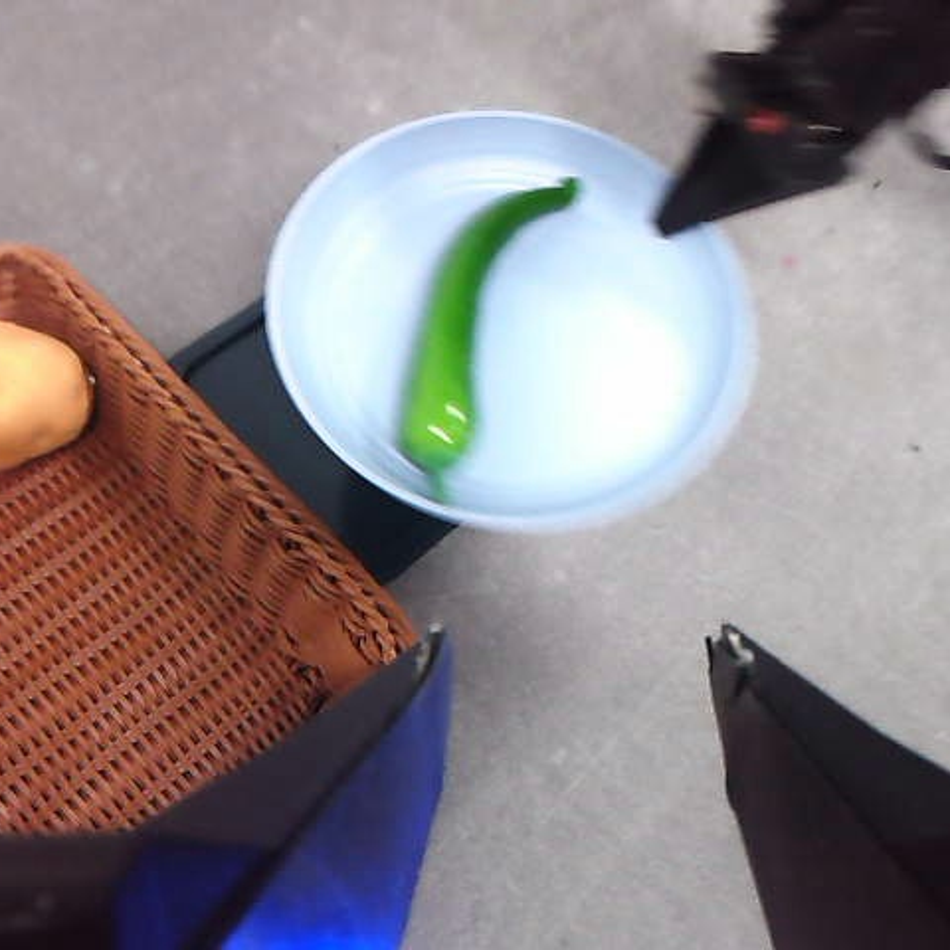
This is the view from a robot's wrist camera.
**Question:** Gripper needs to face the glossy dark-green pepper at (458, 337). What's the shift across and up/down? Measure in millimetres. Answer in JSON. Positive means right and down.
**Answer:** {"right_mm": -47, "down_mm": -3}

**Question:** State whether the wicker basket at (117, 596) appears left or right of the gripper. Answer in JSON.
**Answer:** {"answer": "left"}

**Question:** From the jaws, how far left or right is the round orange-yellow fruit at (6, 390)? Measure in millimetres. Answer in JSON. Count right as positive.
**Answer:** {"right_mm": -244}

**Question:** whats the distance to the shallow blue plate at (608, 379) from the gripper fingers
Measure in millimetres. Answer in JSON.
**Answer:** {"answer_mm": 226}

